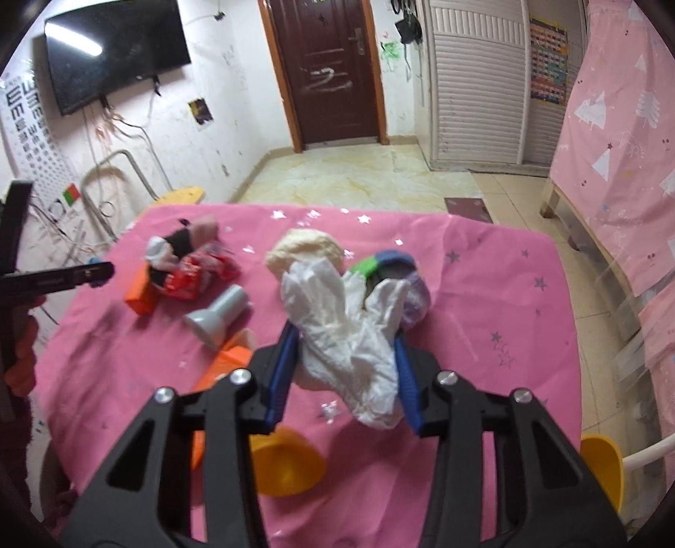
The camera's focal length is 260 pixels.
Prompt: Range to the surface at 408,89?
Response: 70.1 inches

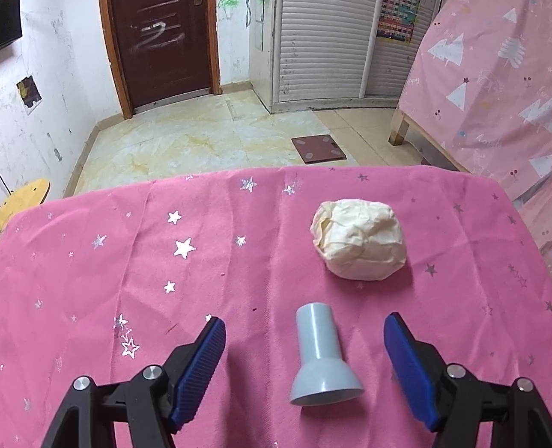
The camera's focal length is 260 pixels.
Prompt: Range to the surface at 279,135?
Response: 64.3 inches

